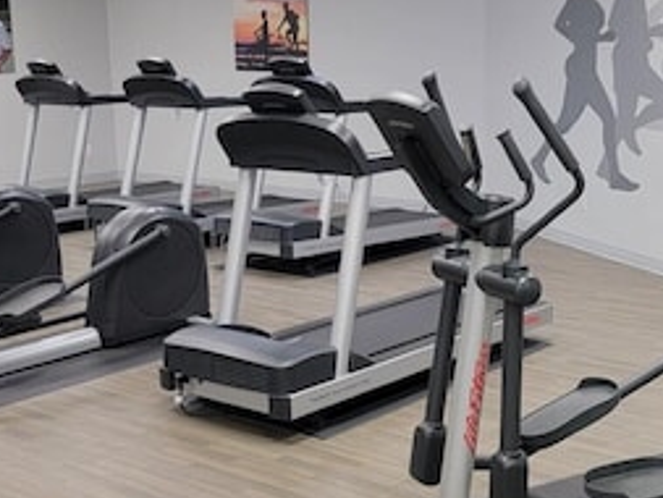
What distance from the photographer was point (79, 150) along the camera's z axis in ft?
30.2

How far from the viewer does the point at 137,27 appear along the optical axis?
1234 centimetres

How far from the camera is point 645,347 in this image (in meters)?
5.62

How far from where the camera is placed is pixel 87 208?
917 cm

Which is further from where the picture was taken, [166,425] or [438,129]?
[166,425]

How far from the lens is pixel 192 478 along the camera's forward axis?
4.10 m

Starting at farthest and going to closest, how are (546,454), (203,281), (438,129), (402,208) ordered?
(402,208), (203,281), (546,454), (438,129)

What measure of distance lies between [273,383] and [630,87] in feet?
13.0

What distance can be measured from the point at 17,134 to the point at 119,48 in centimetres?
166

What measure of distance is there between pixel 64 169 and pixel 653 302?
734 centimetres

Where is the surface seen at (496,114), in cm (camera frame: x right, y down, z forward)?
(133, -109, 904)

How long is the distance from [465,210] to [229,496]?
4.79 feet

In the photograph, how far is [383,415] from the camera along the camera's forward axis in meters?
4.72

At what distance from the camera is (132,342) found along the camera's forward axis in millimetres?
5917

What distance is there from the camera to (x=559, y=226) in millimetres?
8481

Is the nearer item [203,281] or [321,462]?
[321,462]

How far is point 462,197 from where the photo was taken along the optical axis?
306 centimetres

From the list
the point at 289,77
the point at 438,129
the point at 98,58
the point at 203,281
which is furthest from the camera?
the point at 98,58

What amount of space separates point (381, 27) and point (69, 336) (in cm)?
525

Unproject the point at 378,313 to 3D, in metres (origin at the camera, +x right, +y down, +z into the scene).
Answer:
(0.24, 0.32, 5.69)

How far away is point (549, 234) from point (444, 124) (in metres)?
5.83

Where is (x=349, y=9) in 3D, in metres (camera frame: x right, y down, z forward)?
(0.17, -2.20, 10.30)

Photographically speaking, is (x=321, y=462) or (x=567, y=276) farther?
(x=567, y=276)
